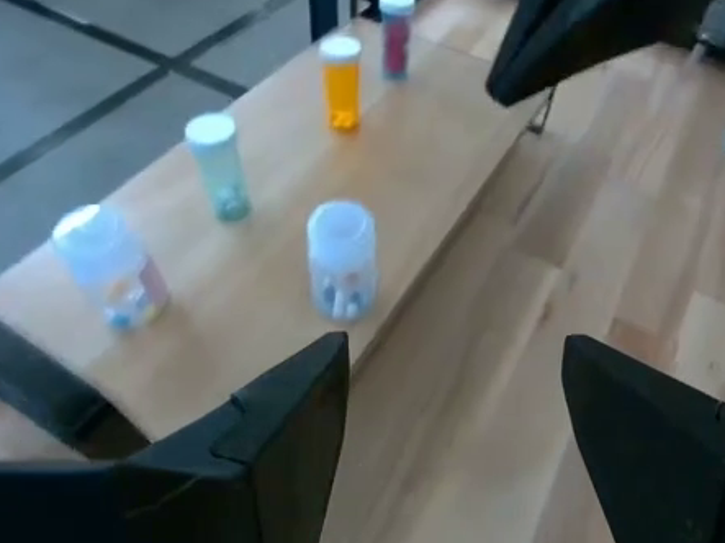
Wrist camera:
estimated depth of point (195, 334) - 27.8cm
closer one (point (370, 452), point (724, 110)) - Point (370, 452)
point (128, 246) camera range - 25.7cm
distance between point (128, 246) and point (370, 452) - 15.8cm
